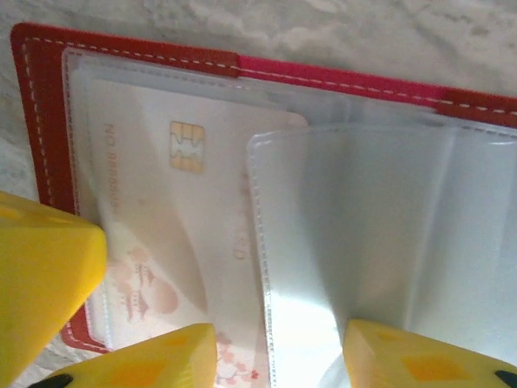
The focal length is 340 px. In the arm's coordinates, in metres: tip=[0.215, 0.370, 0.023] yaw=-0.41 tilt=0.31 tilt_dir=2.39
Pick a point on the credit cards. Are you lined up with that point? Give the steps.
Credit cards: pixel (174, 209)
Where the gripper would land: (284, 334)
Gap right in the picture ≈ -0.029 m
Gap up in the picture ≈ 0.036 m
Picture right, in the arm's axes = (cos(yaw), sin(yaw)) = (cos(-0.41), sin(-0.41)) = (0.917, -0.399)
Picture up, in the arm's axes = (-sin(yaw), cos(yaw)) = (0.399, 0.917)
Move = gap right × picture right + gap up × picture up = -0.029 × (0.917, -0.399) + 0.036 × (0.399, 0.917) = (-0.012, 0.045) m
New position = tip + move = (0.215, 0.370) + (-0.012, 0.045) = (0.203, 0.415) m
Distance to move = √((-0.012)² + 0.045²) = 0.047 m
Lined up (within 0.02 m)? 0.047 ≥ 0.02, so no
